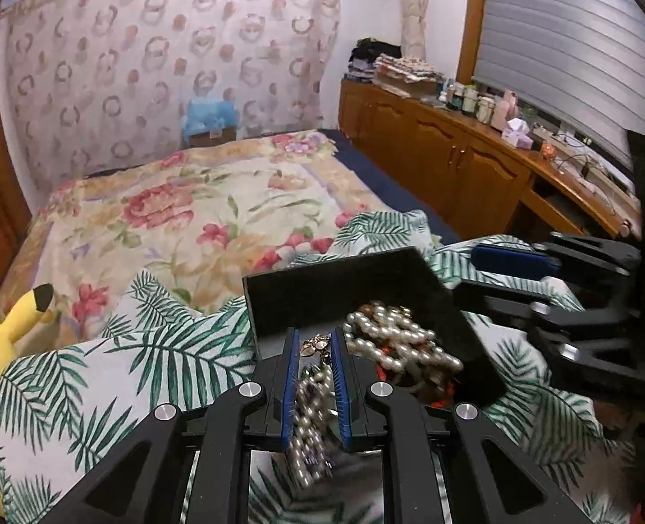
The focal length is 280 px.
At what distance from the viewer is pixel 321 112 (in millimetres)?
1895

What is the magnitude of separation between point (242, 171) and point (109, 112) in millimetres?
1205

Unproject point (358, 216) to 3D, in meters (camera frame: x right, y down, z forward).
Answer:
(0.085, -0.108, 0.652)

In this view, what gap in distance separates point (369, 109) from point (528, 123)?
104.2cm

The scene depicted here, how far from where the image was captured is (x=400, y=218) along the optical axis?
62.7 cm

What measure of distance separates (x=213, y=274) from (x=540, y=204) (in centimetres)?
121.1

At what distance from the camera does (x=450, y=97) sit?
53.83 inches

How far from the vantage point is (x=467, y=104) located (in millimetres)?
1306

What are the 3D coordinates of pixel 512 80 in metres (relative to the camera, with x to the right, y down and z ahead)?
(1.123, -1.072, 1.078)

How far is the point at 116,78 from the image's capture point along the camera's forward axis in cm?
105.0

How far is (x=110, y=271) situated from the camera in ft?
1.84

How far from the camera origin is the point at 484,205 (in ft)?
3.74

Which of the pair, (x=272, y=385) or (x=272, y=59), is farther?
(x=272, y=59)

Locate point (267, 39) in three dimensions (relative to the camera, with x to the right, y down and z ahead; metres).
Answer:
(-0.347, -1.455, 1.357)

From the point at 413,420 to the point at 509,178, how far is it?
1.27 m

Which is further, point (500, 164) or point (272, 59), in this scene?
point (272, 59)

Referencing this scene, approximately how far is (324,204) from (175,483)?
0.84m

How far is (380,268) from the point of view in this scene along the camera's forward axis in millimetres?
199

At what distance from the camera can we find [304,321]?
0.665 ft

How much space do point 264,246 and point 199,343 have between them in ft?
1.62

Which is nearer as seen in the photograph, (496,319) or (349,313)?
(496,319)

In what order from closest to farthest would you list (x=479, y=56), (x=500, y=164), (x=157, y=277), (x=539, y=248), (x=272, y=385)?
(x=272, y=385), (x=539, y=248), (x=157, y=277), (x=500, y=164), (x=479, y=56)

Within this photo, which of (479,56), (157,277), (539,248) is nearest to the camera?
(539,248)
